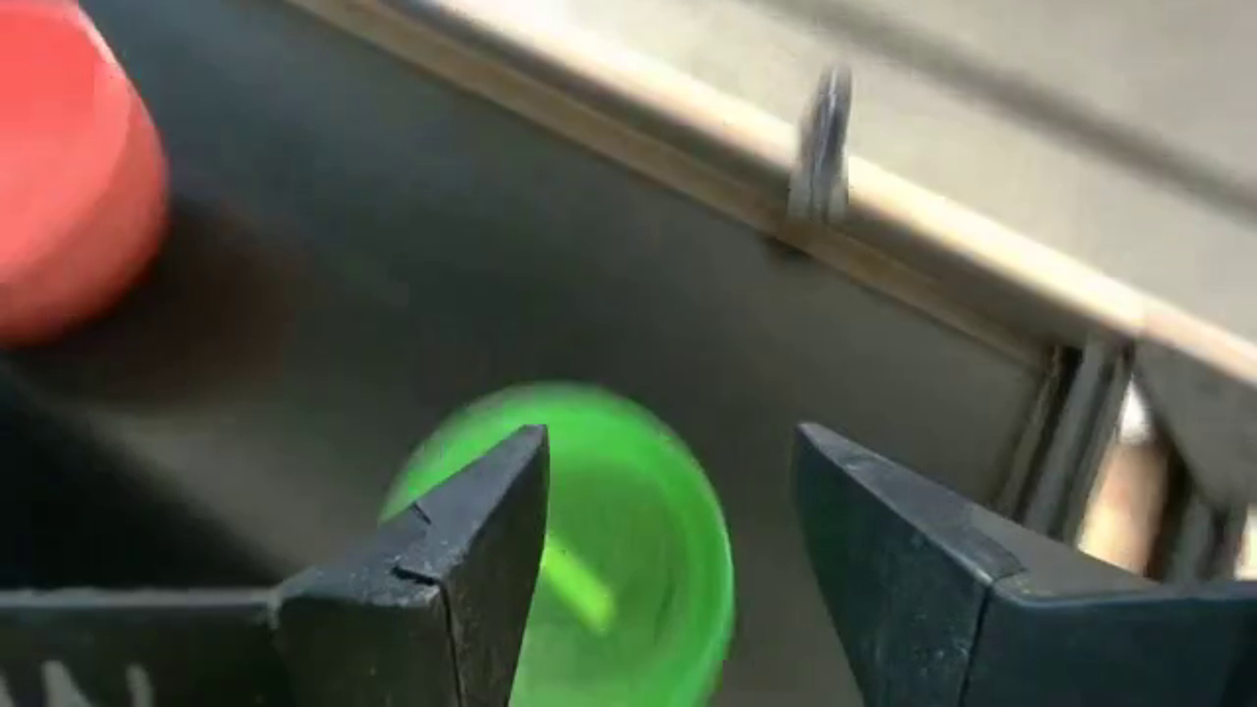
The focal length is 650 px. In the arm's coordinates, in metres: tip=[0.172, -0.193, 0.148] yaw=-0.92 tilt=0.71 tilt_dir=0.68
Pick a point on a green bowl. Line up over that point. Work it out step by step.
Green bowl: pixel (631, 615)
Spot straight below the gripper: (665, 531)
Gap right in the image ≈ -0.012 m
Gap up in the image ≈ -0.029 m
Image right, in the arm's axes = (cos(yaw), sin(yaw)) = (cos(-0.92), sin(-0.92)) = (0.606, -0.796)
Image up, in the arm's axes = (-sin(yaw), cos(yaw)) = (0.796, 0.606)
Move = gap right × image right + gap up × image up = -0.012 × (0.606, -0.796) + (-0.029) × (0.796, 0.606) = (-0.030, -0.008) m
Target = tip + move = (0.172, -0.193) + (-0.030, -0.008) = (0.142, -0.201) m
Distance to move = √((-0.030)² + (-0.008)²) = 0.031 m
Already lined up (within 0.02 m)? 0.031 ≥ 0.02, so no
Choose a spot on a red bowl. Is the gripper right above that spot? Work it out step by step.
Red bowl: pixel (81, 148)
Spot straight below the gripper: (665, 531)
Gap right in the image ≈ -0.217 m
Gap up in the image ≈ 0.133 m
Image right, in the arm's axes = (cos(yaw), sin(yaw)) = (cos(-0.92), sin(-0.92)) = (0.606, -0.796)
Image up, in the arm's axes = (-sin(yaw), cos(yaw)) = (0.796, 0.606)
Move = gap right × image right + gap up × image up = -0.217 × (0.606, -0.796) + 0.133 × (0.796, 0.606) = (-0.026, 0.253) m
Target = tip + move = (0.172, -0.193) + (-0.026, 0.253) = (0.146, 0.060) m
Distance to move = √((-0.026)² + 0.253²) = 0.254 m
Lined up (within 0.02 m)? 0.254 ≥ 0.02, so no
